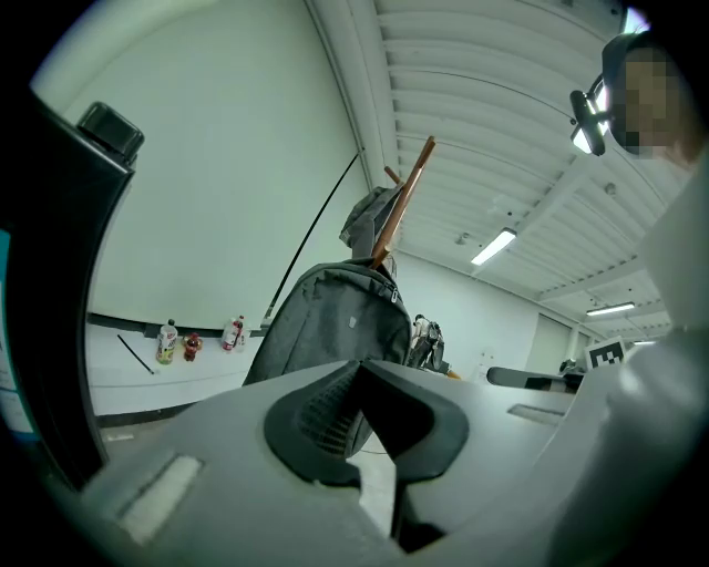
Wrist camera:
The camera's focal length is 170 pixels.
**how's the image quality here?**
a bit soft, with strong fisheye distortion, dark corners and a greenish tint

**Compute the norm of the vector from point (482, 372) to point (441, 135). Report lengths in m.**
I get 4.15 m.

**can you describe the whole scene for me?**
a dark grey backpack stands in the middle, just beyond the gripper's black fingers, with brown wooden poles and some grey fabric above it. to the left there's a big pale wall or board with a thin black pole in front of it and a few small bottles along the bottom. a person with a blurred-out face and a dark cap is at the upper right, under a white ribbed ceiling with strip lights.

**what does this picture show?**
a fisheye view past a gripper toward a dark grey backpack in a room with a white ribbed ceiling, with a few small bottles off to the left.

**Could you tell me how far apart point (346, 272) and the backpack near (331, 322) really are, in m?**
It's about 0.10 m.

**Quick one: depth of the slanting pole near (404, 199), in m?**
I'd say 0.44 m.

**Next, the distance between the slanting pole near (404, 199) and point (451, 174). Report lengths in m.**
That's roughly 1.94 m.

